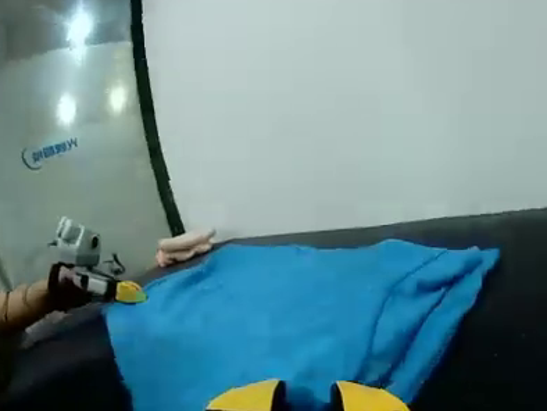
**How far would I have to move to get from pixel x=517, y=272 to pixel x=442, y=145 in a straight line, in cm? A rough figure will do.**
28 cm

**Between pixel x=171, y=243 and pixel x=364, y=71, what's the distance, in cm? A rough figure will do.**
64 cm

**In this image, which is closer: pixel x=442, y=145 or pixel x=258, y=146?**
pixel x=442, y=145

